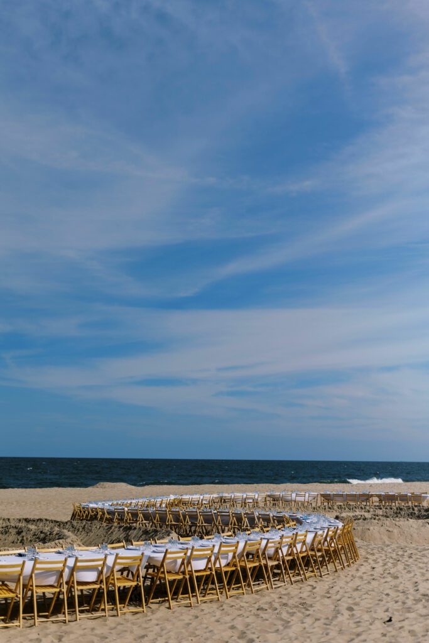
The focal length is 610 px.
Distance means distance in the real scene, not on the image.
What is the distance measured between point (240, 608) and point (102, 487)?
3643 cm

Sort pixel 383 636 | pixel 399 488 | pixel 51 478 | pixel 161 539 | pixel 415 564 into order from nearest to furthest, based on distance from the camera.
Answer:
pixel 383 636, pixel 415 564, pixel 161 539, pixel 399 488, pixel 51 478

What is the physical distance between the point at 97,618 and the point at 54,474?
66325 mm

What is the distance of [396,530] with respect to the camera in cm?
1538

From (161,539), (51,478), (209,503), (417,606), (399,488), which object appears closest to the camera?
(417,606)

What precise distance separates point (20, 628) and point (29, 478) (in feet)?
188

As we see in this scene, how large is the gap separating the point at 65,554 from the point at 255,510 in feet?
46.3

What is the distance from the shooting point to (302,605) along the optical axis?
347 inches

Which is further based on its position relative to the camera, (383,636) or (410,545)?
(410,545)

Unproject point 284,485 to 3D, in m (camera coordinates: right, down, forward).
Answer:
(4.84, 11.39, 42.53)

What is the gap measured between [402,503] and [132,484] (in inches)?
1583

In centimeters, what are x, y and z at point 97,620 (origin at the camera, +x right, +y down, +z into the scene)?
(-151, 387, 795)

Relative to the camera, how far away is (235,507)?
23.9 meters

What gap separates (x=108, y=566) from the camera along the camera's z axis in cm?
816

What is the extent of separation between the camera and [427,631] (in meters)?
7.36

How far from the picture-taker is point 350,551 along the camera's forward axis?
1239 cm

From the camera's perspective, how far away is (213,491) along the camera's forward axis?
126 ft

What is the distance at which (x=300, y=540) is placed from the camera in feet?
35.2

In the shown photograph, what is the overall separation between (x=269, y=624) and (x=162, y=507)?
13.4 m

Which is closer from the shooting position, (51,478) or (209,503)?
(209,503)

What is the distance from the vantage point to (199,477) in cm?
6956

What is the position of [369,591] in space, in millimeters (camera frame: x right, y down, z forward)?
(2416, 4210, 9547)

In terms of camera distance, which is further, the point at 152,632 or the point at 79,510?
the point at 79,510
